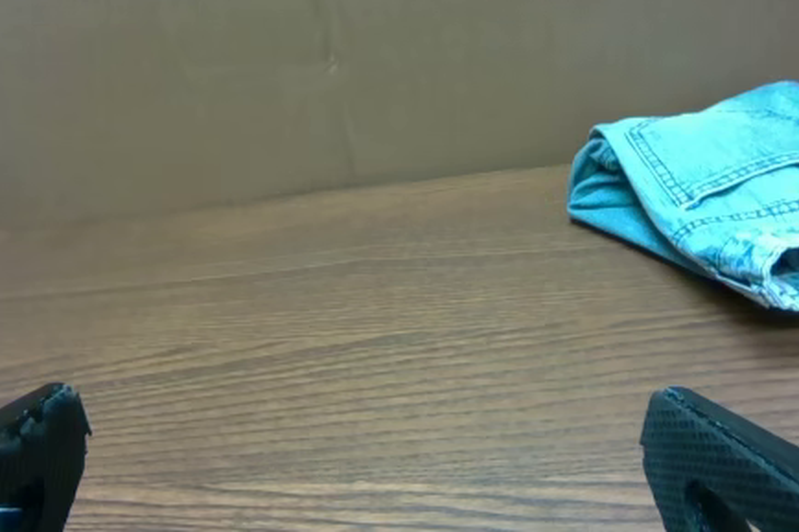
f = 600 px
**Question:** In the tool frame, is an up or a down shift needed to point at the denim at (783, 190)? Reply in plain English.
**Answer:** To aim directly at the denim at (783, 190), the end effector must shift, in its own frame, down.

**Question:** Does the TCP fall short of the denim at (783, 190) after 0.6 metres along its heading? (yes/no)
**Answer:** No.

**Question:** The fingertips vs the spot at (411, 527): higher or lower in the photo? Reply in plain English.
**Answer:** The fingertips are higher in the photo.

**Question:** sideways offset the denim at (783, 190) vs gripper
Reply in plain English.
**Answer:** In the left-right direction, the denim at (783, 190) is displaced from the claw by 0.267 metres right.

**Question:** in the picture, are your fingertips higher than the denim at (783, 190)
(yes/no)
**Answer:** No.

